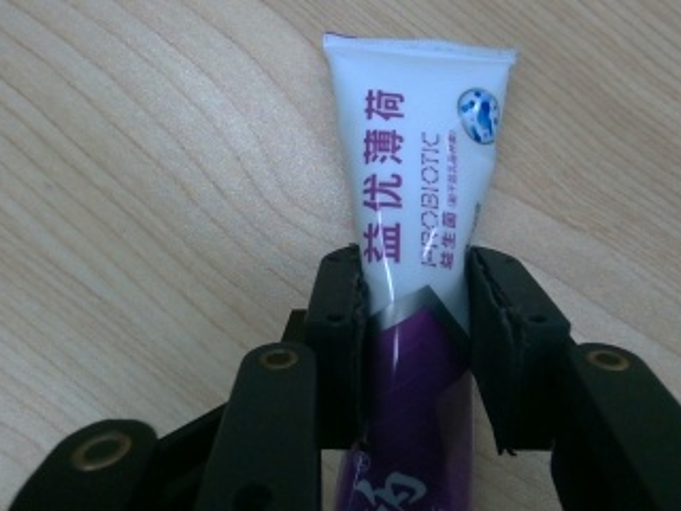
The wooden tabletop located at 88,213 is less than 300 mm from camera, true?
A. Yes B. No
A
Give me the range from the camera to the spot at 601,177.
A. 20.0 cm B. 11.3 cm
B
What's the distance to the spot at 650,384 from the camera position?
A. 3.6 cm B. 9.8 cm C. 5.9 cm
C
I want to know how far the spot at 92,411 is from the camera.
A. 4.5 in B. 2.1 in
A
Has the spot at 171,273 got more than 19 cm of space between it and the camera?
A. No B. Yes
A
